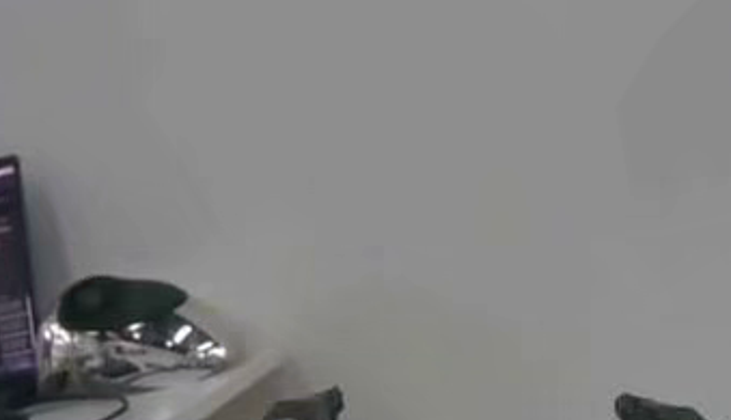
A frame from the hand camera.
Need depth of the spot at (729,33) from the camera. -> Roughly 619 millimetres
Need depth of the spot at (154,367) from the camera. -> Roughly 704 millimetres
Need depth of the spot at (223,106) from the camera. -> Roughly 761 millimetres
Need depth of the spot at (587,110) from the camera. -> Roughly 658 millimetres
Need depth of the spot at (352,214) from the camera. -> Roughly 727 millimetres
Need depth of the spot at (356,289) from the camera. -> Roughly 729 millimetres
